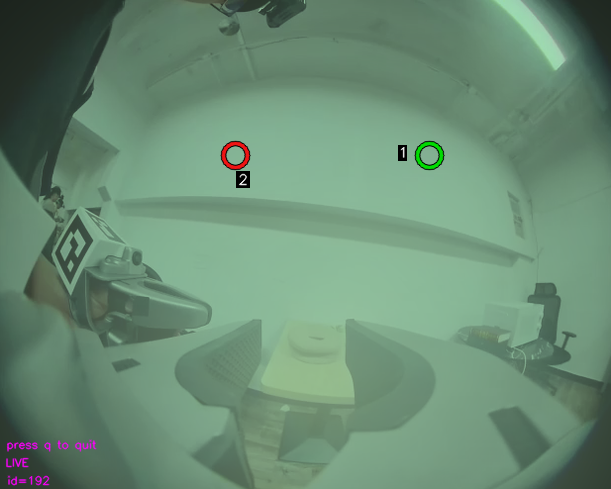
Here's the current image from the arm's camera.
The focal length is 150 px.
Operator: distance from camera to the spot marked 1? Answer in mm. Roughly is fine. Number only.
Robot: 884
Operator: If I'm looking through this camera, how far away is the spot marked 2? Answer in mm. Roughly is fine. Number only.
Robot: 898
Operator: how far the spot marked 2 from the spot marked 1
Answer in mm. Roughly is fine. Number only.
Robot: 1471
